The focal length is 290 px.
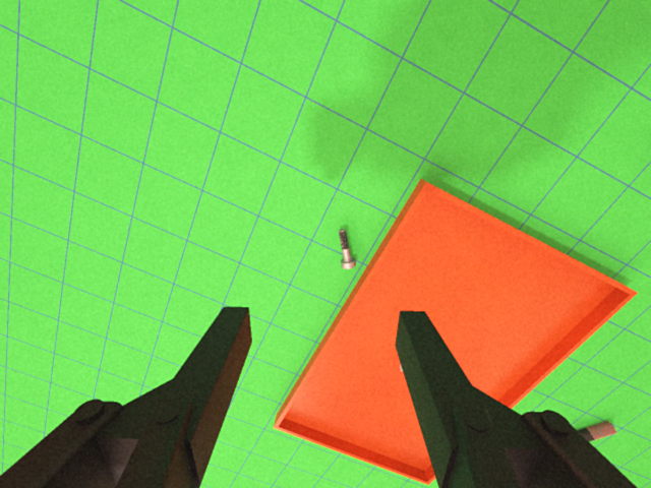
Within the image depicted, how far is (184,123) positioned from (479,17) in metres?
0.187

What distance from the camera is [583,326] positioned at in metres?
0.225

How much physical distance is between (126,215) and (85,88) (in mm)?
84

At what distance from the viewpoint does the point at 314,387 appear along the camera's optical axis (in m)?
0.271

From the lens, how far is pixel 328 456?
1.029ft

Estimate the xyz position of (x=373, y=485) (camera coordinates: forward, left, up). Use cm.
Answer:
(32.9, -5.5, -27.6)

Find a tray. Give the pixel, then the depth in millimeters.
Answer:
(474, 307), 229 millimeters

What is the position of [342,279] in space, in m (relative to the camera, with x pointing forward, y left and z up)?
(0.229, -0.013, -0.028)

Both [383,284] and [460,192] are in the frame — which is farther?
[383,284]

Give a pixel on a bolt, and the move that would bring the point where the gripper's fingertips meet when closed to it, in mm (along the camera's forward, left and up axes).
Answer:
(346, 251), offset (115, -16, 22)

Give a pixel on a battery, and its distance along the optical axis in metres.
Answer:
(598, 431), 0.267 metres

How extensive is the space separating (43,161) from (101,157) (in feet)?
0.144

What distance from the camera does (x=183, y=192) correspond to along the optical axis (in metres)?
0.208

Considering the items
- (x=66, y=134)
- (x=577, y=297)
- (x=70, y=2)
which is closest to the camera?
(x=70, y=2)

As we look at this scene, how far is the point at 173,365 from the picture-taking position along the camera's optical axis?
0.897 feet

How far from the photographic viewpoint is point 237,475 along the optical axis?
1.097ft

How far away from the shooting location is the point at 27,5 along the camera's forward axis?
17.0 centimetres

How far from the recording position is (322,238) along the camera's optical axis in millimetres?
216

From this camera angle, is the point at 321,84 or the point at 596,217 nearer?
the point at 321,84
